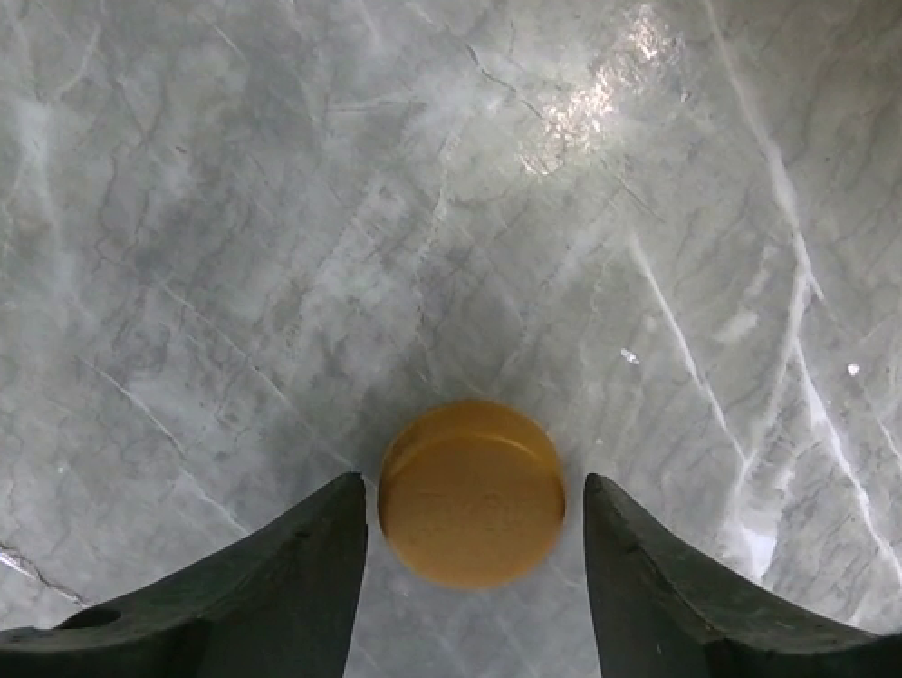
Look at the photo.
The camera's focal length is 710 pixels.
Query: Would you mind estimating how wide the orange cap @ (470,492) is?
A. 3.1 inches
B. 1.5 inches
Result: B
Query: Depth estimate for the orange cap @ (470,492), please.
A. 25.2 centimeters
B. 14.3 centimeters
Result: B
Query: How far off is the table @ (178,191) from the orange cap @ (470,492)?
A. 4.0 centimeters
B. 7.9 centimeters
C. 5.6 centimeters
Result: B
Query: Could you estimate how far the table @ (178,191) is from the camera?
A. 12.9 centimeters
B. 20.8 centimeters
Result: A
